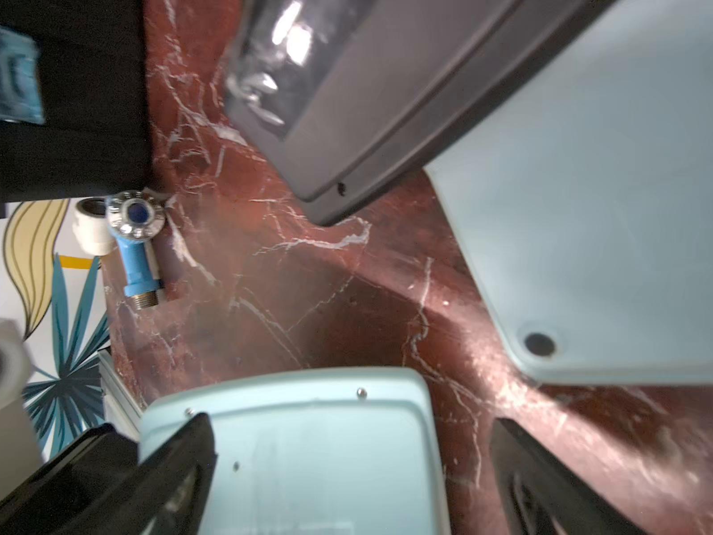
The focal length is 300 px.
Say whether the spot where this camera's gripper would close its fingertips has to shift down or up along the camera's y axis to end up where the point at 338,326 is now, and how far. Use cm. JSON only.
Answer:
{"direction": "up", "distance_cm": 2.0}

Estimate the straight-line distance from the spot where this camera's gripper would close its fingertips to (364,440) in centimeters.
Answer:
1.3

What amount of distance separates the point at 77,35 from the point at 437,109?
0.257m

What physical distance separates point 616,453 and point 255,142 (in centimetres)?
15.4

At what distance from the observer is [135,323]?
354 mm

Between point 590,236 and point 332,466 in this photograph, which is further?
point 332,466

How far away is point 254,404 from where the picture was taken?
0.116 metres

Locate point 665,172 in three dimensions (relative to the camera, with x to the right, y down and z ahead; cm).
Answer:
(6.2, -1.8, 6.2)

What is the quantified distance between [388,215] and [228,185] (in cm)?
12.2

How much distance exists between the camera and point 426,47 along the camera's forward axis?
0.067m

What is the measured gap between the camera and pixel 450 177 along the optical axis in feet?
0.283

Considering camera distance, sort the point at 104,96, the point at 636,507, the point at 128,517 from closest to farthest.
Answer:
the point at 128,517 < the point at 636,507 < the point at 104,96

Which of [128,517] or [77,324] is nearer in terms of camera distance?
[128,517]

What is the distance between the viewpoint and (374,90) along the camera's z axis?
77mm

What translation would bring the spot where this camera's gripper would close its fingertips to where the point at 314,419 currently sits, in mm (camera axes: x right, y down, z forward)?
(-13, 2, 13)

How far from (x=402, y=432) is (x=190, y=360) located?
0.248 metres

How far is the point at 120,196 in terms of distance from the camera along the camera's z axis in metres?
0.233

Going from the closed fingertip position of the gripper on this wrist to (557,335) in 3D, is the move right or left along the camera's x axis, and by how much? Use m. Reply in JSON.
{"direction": "right", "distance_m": 0.059}

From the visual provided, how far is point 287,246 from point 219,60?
4.52 inches

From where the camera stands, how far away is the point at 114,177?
233 mm

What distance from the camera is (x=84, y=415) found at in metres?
0.498

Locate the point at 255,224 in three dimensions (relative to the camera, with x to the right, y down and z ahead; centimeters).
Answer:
(-6.4, -2.6, 18.8)

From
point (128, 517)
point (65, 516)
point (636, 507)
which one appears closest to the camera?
point (128, 517)

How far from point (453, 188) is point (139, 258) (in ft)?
0.966

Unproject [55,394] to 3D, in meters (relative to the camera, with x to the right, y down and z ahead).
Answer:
(-0.465, 0.183, 0.454)

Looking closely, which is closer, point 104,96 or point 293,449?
point 293,449

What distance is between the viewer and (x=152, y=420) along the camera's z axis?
0.398ft
